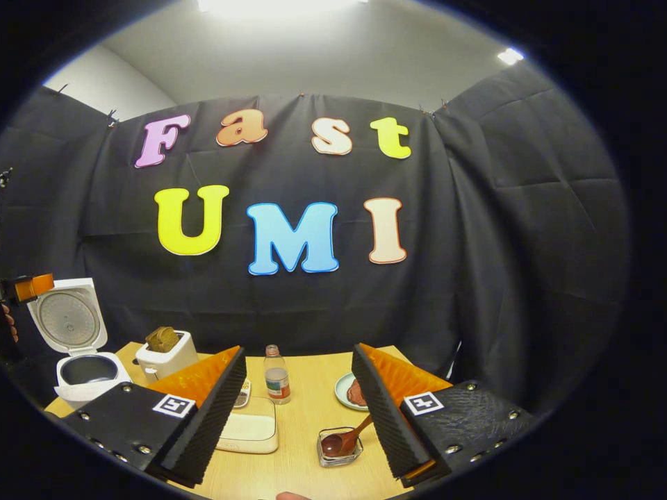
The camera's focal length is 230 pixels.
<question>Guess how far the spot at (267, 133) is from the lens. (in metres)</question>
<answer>about 0.84 m</answer>
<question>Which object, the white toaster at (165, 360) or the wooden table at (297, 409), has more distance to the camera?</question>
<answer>the wooden table</answer>
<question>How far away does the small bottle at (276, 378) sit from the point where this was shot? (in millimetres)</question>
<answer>about 440 mm</answer>
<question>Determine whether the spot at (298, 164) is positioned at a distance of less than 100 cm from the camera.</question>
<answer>yes</answer>
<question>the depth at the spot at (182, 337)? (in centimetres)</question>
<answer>about 51 cm</answer>
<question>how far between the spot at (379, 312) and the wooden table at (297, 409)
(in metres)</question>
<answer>about 0.57 m</answer>
